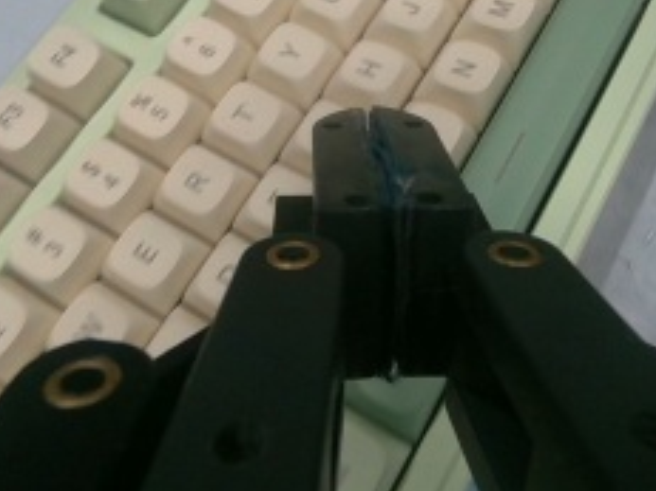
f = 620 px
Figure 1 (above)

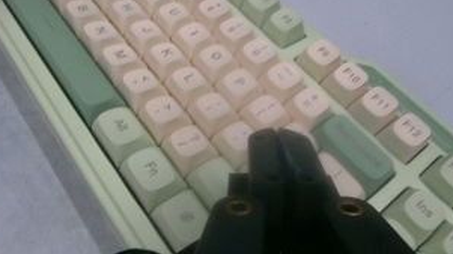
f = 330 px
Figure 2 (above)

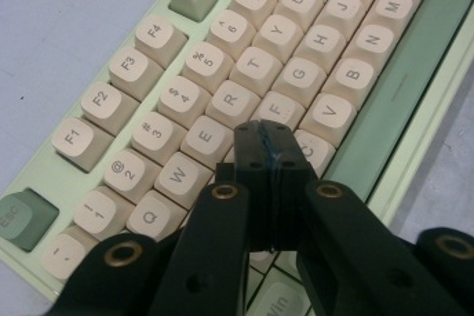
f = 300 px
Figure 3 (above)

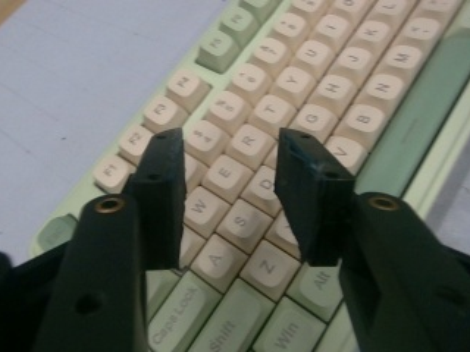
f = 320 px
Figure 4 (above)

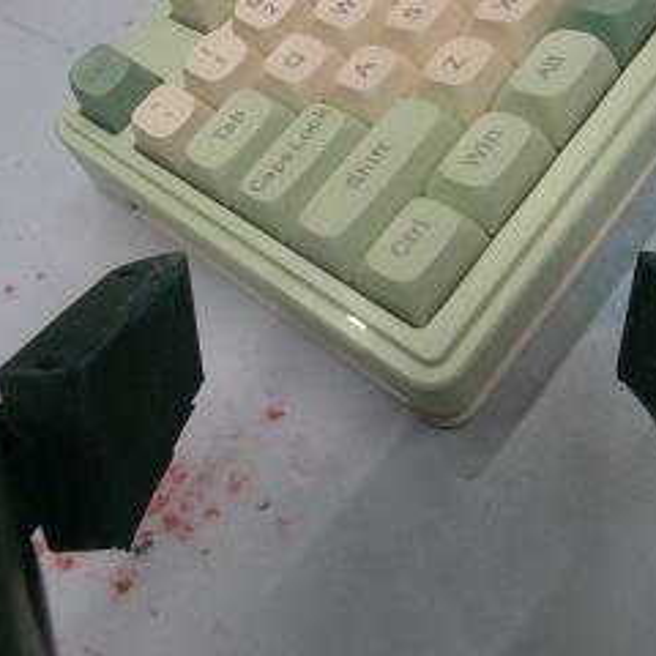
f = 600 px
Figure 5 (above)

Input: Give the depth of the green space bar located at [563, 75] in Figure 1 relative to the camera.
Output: About 5.3 inches from the camera.
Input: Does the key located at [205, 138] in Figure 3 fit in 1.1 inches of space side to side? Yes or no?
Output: yes
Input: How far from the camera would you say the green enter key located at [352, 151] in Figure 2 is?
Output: 5.5 inches, roughly.
